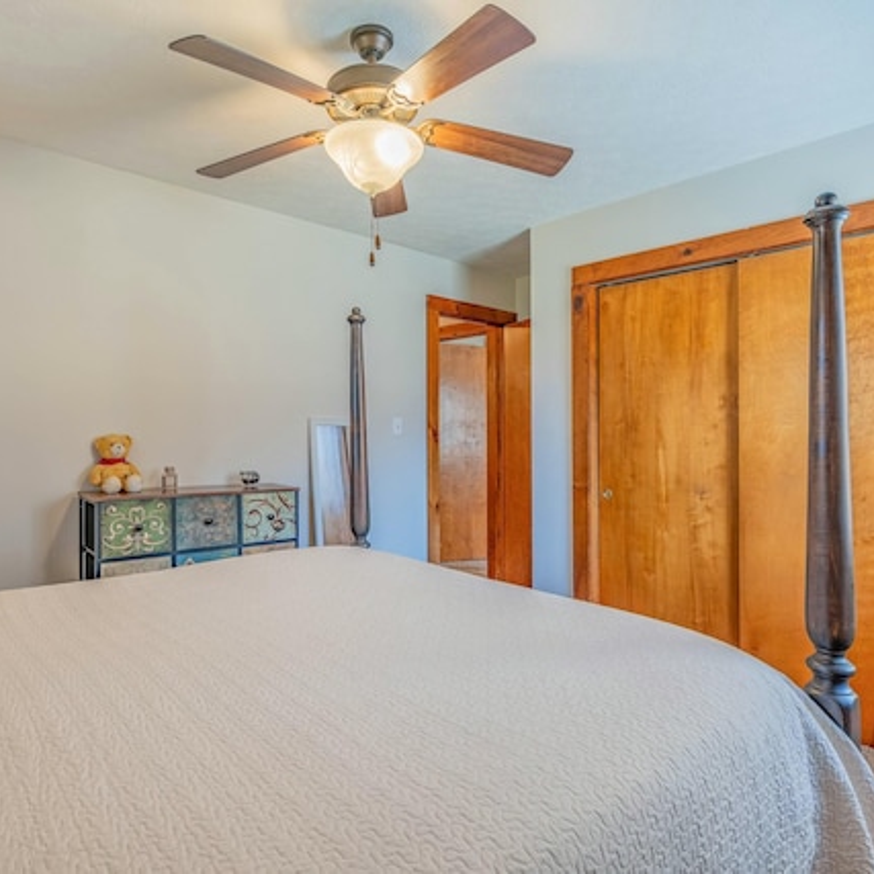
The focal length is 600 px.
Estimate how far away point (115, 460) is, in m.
2.62
